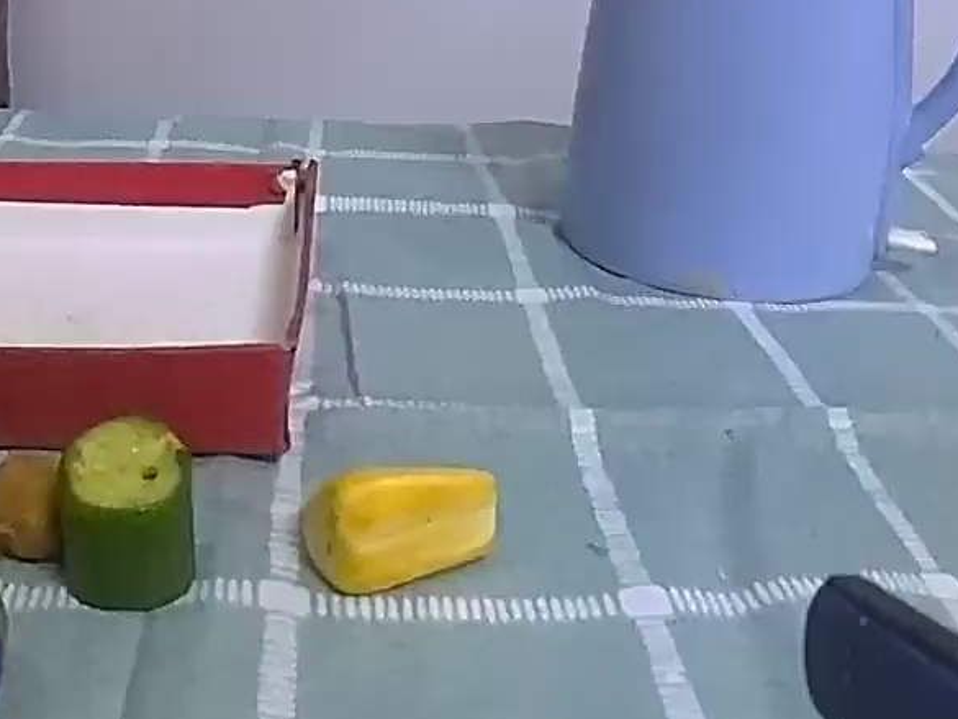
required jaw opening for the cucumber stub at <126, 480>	3cm
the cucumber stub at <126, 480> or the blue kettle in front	the cucumber stub
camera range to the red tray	46cm
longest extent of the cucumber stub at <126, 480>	5cm
